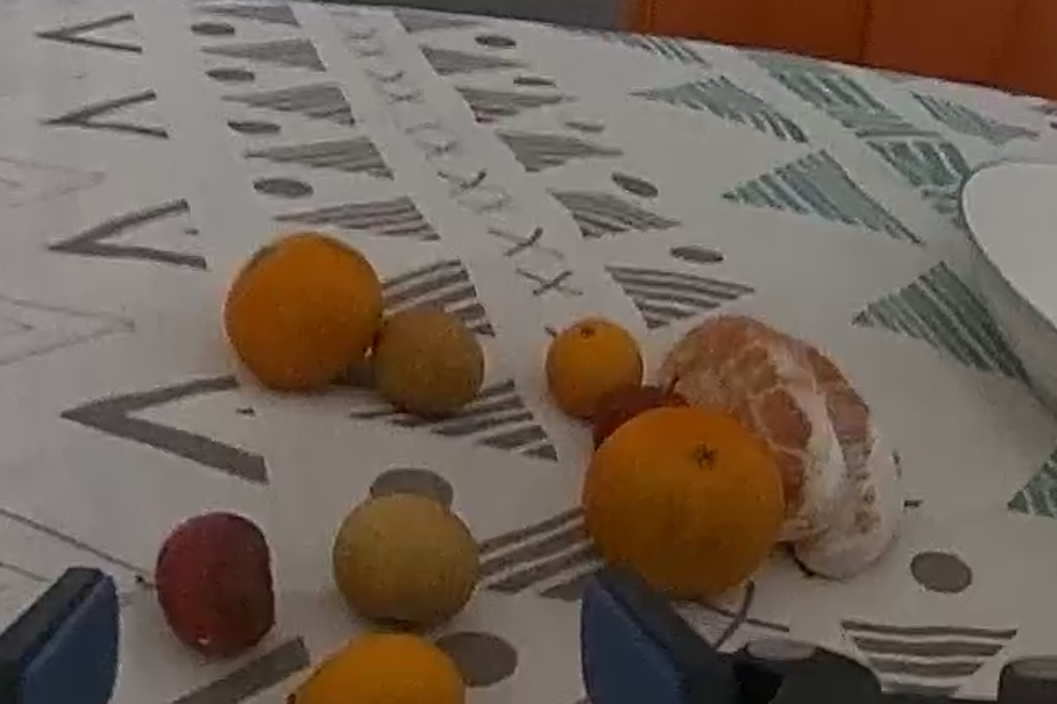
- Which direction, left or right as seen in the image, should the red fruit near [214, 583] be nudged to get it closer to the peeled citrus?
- right
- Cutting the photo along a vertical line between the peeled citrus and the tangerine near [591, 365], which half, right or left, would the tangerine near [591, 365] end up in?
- left
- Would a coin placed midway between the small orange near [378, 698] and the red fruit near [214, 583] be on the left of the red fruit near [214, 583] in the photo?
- no
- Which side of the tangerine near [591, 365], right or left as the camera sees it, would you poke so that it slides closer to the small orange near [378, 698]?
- right
